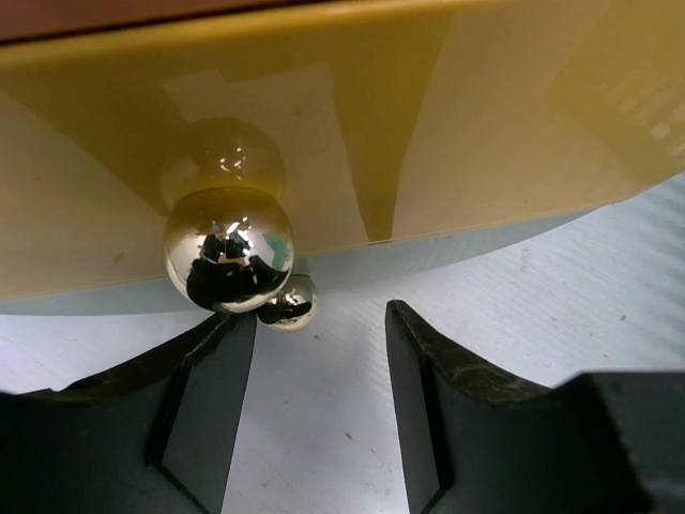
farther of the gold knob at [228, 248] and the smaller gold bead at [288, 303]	the smaller gold bead
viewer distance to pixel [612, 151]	95 mm
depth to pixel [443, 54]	65 mm
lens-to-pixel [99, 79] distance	61 mm
